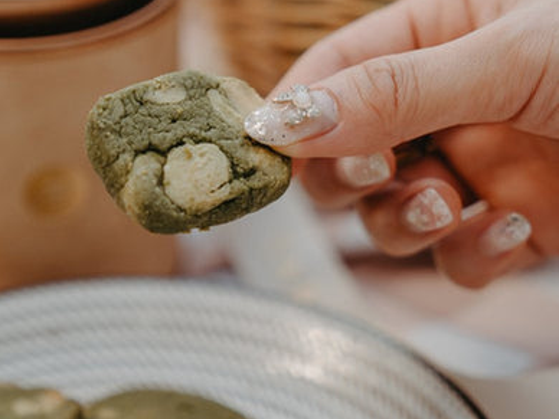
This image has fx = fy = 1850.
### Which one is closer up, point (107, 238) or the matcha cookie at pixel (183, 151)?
The matcha cookie at pixel (183, 151), it seems.

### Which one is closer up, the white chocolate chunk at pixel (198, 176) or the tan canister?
The white chocolate chunk, it seems.

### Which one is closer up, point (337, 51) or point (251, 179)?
Point (251, 179), it seems.

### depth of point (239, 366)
Somewhere near 50.0 centimetres.

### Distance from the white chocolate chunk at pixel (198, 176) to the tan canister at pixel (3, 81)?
Looks like 11.1 centimetres.

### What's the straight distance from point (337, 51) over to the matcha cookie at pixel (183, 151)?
Just about 8.8 centimetres.

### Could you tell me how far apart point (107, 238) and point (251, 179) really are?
Best guess: 13.6 centimetres.

